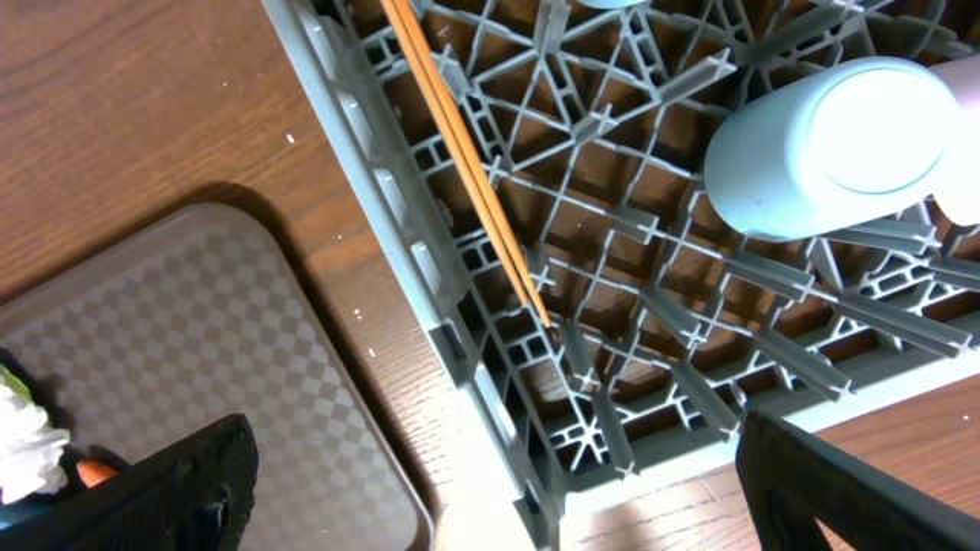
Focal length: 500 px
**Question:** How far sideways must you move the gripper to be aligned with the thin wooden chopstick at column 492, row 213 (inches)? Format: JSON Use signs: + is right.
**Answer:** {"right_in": 0.1}

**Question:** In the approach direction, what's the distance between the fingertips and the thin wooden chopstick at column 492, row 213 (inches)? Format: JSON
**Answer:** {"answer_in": 8.1}

